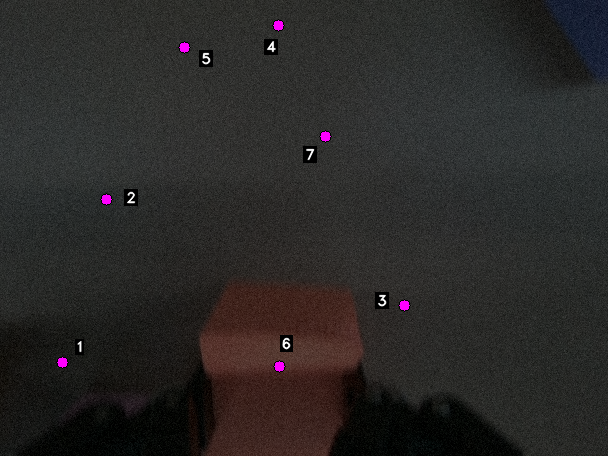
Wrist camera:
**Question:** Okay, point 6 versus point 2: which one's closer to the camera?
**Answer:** point 6

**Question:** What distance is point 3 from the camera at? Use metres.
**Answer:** 0.189 m

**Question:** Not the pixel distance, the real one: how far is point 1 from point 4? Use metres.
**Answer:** 0.202 m

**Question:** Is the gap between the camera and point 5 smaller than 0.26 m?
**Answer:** yes

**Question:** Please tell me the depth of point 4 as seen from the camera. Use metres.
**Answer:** 0.168 m

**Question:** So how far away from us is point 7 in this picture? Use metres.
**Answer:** 0.175 m

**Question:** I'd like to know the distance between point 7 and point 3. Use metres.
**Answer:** 0.094 m

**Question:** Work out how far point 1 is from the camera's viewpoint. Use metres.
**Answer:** 0.191 m

